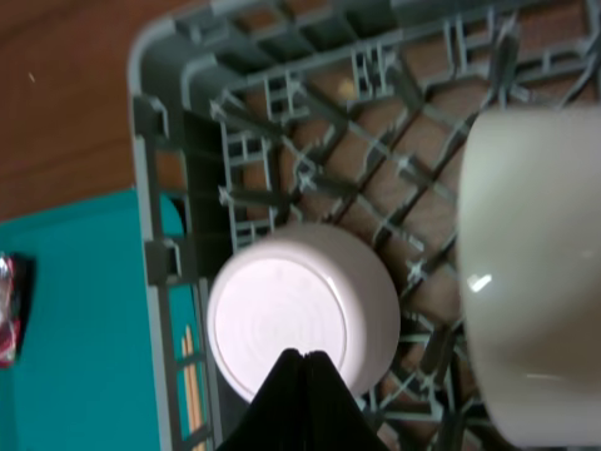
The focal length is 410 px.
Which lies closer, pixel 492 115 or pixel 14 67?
pixel 492 115

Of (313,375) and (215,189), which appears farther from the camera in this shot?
(215,189)

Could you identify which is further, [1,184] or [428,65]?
[1,184]

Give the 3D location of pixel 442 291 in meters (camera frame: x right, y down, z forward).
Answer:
(0.095, 0.044, 0.269)

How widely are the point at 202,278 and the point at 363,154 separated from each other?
145 millimetres

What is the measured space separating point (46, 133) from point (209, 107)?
0.254 metres

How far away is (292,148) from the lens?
303 millimetres

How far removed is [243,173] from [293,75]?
0.283ft

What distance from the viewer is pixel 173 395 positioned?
254 millimetres

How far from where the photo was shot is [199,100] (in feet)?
1.008

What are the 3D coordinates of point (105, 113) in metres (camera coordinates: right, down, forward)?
(-0.200, -0.115, 0.417)

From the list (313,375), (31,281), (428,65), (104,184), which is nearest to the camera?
(313,375)

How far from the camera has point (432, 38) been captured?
265 millimetres

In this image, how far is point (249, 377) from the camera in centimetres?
23.3

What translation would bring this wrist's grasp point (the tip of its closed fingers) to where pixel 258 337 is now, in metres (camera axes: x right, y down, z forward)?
(-0.024, 0.028, 0.133)

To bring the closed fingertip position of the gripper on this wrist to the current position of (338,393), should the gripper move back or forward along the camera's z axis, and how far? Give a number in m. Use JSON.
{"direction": "back", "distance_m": 0.025}

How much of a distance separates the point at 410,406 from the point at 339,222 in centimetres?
13.5

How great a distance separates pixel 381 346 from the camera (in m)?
0.221

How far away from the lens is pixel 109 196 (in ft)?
1.277

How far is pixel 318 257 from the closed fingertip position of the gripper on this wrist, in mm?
122

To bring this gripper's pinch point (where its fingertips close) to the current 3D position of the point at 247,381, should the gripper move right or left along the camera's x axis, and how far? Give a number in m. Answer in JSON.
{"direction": "left", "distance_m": 0.031}

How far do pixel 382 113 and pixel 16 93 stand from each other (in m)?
0.446

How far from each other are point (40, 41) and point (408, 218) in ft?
1.516

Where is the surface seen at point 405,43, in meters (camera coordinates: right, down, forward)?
(0.070, -0.122, 0.270)

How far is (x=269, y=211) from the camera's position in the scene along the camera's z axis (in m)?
0.311

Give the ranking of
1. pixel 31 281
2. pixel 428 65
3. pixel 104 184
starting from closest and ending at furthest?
1. pixel 428 65
2. pixel 104 184
3. pixel 31 281

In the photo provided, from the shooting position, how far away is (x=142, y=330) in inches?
15.38
